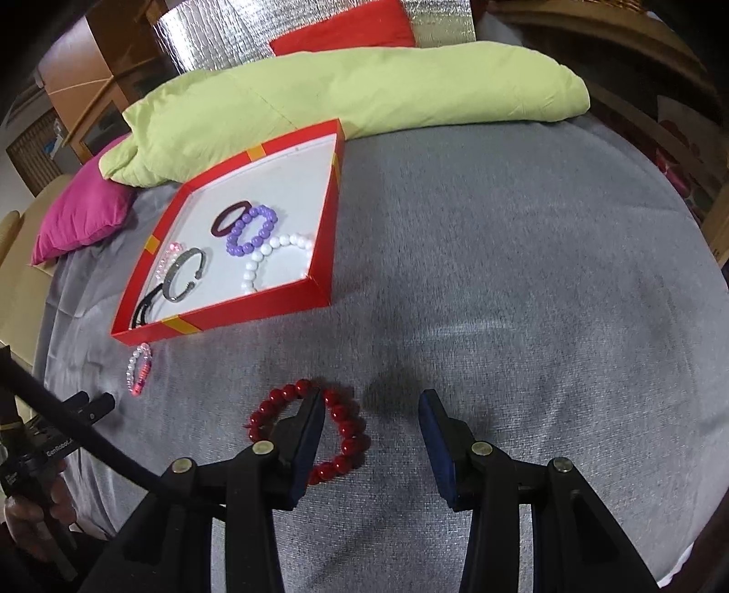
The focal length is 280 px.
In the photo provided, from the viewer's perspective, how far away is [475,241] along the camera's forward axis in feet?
0.597

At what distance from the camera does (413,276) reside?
0.585 feet

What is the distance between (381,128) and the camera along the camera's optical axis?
0.290 m

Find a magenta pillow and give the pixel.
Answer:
[78, 215]

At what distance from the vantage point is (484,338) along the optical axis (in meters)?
0.146

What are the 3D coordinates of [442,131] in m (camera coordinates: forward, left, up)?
(0.277, -0.089, 0.232)

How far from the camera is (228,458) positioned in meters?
0.145

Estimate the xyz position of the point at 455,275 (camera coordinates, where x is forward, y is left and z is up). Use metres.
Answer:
(0.171, -0.055, 0.030)

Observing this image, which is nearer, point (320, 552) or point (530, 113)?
point (320, 552)

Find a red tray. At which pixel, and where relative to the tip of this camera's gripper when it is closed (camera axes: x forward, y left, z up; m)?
(219,319), offset (0.059, 0.113, 0.038)

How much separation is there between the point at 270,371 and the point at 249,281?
7.6cm

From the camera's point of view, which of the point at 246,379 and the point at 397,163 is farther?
the point at 397,163

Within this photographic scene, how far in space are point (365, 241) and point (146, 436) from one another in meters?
0.248

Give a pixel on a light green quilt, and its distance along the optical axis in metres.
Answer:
(346,91), 0.266 metres

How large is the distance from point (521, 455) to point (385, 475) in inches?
2.70

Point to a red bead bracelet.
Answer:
(347, 429)

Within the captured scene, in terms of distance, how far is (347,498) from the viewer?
0.401ft

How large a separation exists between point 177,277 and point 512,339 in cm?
31.5

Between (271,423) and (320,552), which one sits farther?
(271,423)

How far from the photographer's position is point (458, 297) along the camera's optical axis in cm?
16.3

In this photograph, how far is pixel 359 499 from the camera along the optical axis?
0.396ft
